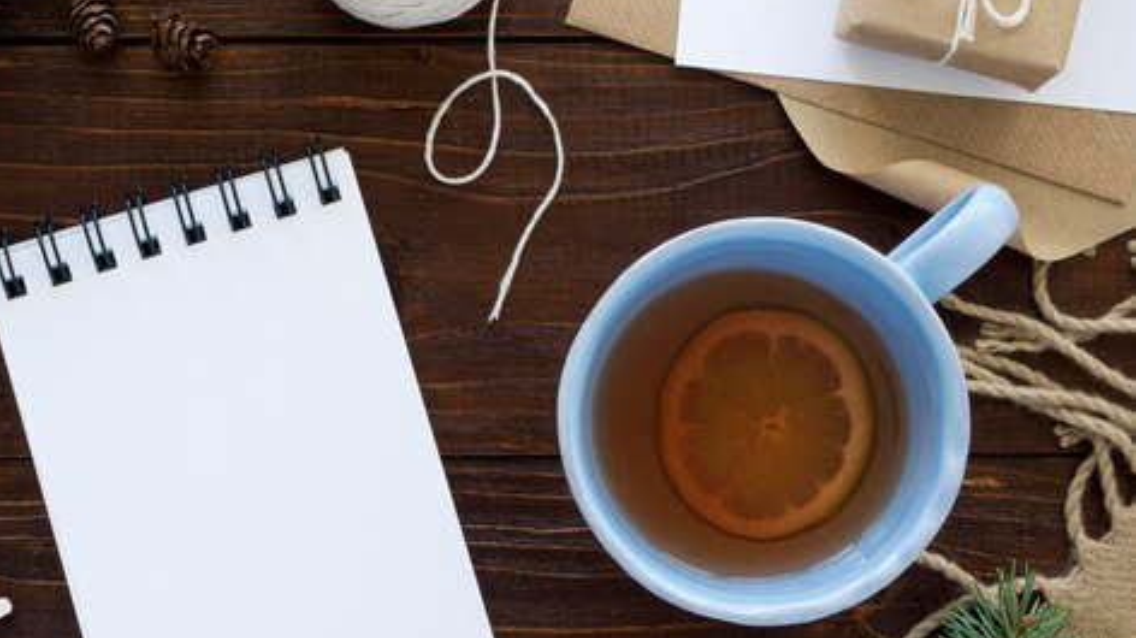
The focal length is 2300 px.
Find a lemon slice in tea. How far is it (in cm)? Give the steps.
Pixel: (766, 422)
Edge pixels: (754, 538), (776, 309)
Span in the image = sqrt((776 - 754)^2 + (538 - 309)^2) = 230 px
Actual span ≈ 5.7 cm
Distance = focal length * actual span / span in the image = 2300 * 5.7 / 230 = 57.0 cm
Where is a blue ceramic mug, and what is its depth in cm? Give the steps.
Pixel: (910, 359)
Edge pixels: (641, 581), (992, 186)
Span in the image = sqrt((992 - 641)^2 + (581 - 186)^2) = 528 px
Actual span ≈ 12.5 cm
Distance = focal length * actual span / span in the image = 2300 * 12.5 / 528 = 54.5 cm
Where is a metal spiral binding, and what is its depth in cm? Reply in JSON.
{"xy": [145, 227], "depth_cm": 62.2}
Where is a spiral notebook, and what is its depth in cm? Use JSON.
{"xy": [239, 465], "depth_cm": 62.5}
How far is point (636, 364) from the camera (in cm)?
56.0
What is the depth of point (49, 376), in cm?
62.5
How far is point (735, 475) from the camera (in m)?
0.567
